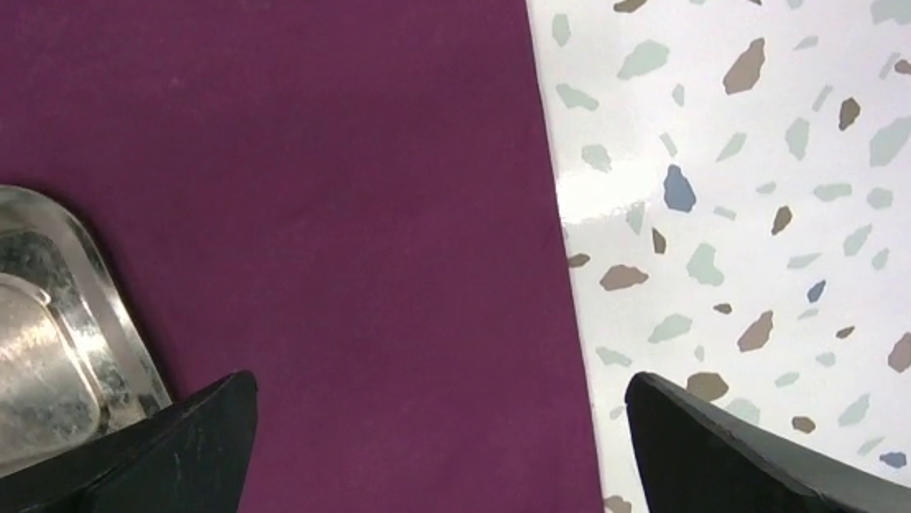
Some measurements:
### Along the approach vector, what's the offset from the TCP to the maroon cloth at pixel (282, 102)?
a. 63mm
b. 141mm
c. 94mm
b

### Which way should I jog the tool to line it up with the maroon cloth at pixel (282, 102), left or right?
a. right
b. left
b

